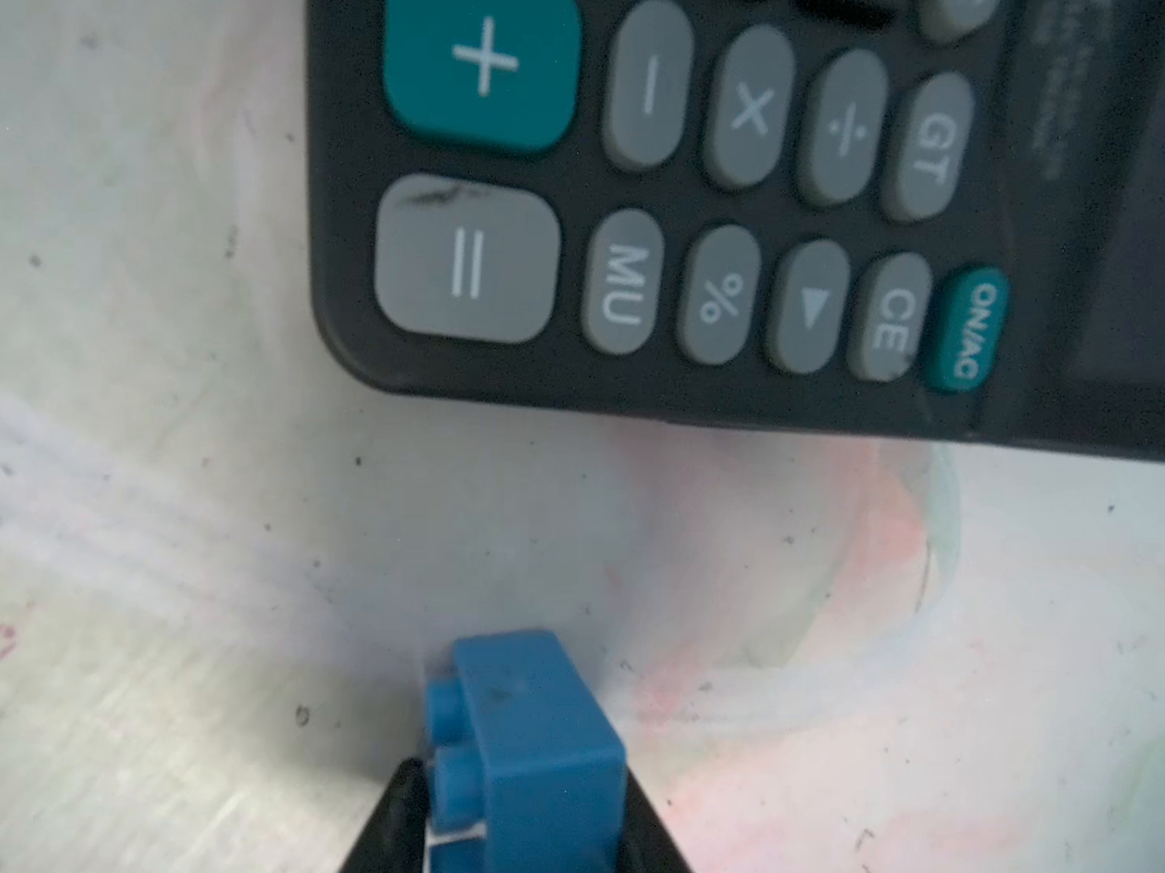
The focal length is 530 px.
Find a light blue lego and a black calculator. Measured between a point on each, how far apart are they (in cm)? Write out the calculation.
Light blue lego: pixel (531, 760), depth ~ 6.8 cm
Black calculator: pixel (861, 198), depth ~ 7.2 cm
Gap in the image plane ~ 8.3 cm
Depth gap = 7.2 - 6.8 = 0.4 cm
Straight-line distance = sqrt(gap in the image plane**2 + depth gap**2) = sqrt(8.3**2 + 0.4**2) = 8.3 cm
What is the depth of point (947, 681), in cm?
14.2
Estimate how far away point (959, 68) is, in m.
0.07
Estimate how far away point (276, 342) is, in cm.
7.5
